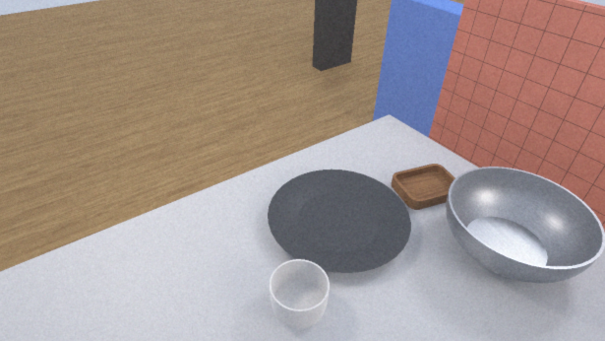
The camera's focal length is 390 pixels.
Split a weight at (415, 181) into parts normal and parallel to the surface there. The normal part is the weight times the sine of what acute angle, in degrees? 89 deg
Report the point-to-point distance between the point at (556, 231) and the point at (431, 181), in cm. 19.8 cm
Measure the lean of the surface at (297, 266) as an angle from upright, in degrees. 2 deg
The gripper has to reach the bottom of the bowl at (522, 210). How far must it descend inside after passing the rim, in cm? 7.0 cm
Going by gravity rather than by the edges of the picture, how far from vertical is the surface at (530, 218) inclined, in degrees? 50 deg
